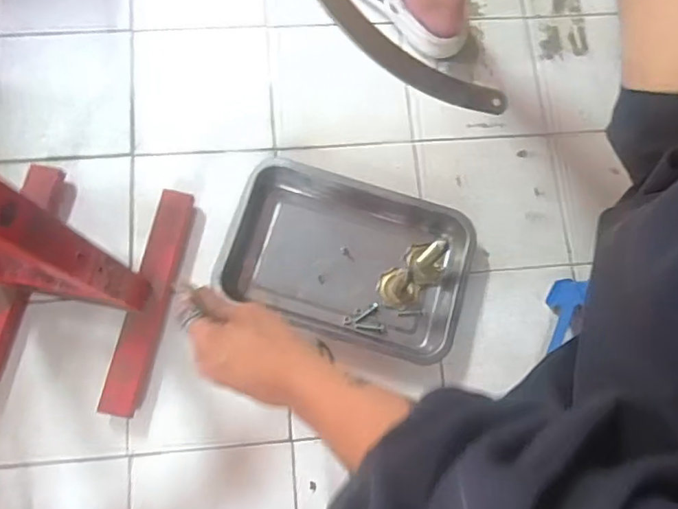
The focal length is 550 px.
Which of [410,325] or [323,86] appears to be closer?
[410,325]

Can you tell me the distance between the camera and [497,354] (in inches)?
28.47

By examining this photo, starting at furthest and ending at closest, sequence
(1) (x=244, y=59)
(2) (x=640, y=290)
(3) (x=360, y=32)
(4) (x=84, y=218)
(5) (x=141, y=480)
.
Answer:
(1) (x=244, y=59)
(4) (x=84, y=218)
(5) (x=141, y=480)
(3) (x=360, y=32)
(2) (x=640, y=290)

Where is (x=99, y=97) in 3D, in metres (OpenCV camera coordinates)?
(-0.358, -0.235, 0.834)

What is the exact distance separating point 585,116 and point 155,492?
2.639ft

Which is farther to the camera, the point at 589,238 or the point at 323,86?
the point at 323,86

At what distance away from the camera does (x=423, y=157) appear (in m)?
0.810

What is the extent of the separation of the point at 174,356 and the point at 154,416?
0.078 meters

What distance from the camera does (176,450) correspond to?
701mm

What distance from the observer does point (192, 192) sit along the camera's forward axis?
0.790 m

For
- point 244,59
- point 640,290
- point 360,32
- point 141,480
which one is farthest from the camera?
point 244,59

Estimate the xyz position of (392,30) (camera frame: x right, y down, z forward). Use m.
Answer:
(0.086, -0.357, 0.880)

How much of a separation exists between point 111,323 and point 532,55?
0.749 meters

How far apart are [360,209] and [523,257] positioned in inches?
9.51

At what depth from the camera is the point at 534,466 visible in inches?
8.55

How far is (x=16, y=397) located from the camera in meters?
0.675

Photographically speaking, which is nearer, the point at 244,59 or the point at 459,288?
the point at 459,288

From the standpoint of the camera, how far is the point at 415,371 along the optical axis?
683 millimetres

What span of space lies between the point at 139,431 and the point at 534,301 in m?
0.550

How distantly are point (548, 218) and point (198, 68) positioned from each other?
579 millimetres

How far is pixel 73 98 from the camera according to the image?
0.832 metres

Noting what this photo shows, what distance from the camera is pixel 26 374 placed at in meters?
0.682

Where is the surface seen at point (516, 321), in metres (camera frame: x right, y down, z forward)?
(0.243, 0.091, 0.747)
